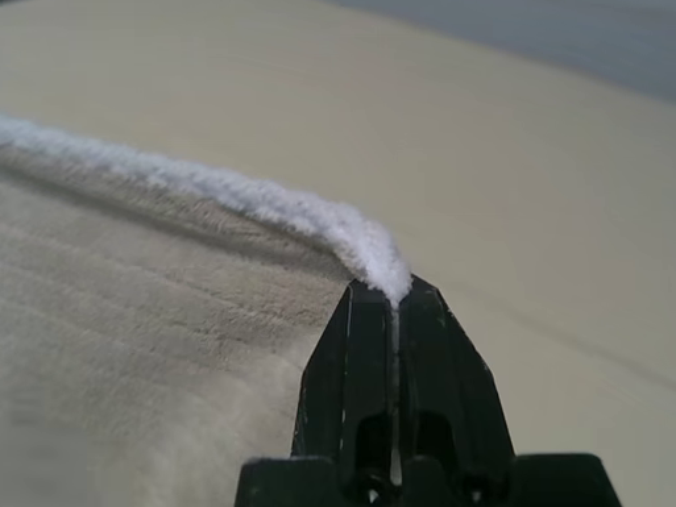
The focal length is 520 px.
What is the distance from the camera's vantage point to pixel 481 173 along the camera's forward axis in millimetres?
538

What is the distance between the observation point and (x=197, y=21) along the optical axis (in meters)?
0.752

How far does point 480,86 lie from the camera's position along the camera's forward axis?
73.0cm

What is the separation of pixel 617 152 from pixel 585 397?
41.8 centimetres

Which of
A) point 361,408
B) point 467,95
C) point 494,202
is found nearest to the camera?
point 361,408

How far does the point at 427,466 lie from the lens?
67mm

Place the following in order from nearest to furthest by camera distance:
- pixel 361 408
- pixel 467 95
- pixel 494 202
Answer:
pixel 361 408, pixel 494 202, pixel 467 95

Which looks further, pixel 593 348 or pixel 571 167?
pixel 571 167

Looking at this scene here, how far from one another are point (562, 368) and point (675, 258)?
216 mm

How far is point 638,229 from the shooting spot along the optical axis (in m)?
0.502

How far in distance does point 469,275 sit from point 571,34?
68.2 centimetres

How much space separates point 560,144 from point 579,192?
113 mm

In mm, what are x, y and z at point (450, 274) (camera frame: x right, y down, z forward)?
(87, 17, 403)

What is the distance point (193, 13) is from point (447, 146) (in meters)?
0.469

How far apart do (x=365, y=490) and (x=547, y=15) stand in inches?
38.89

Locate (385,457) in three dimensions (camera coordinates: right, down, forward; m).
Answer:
(0.007, 0.032, 0.081)

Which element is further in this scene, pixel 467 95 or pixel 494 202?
pixel 467 95

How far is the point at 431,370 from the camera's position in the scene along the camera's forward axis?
88mm

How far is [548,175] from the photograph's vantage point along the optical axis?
55.7 cm

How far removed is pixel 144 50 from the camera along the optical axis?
2.093 feet

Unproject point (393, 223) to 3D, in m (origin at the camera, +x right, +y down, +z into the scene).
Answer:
(0.047, -0.025, 0.442)

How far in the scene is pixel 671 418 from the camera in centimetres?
33.1

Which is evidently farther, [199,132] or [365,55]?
[365,55]
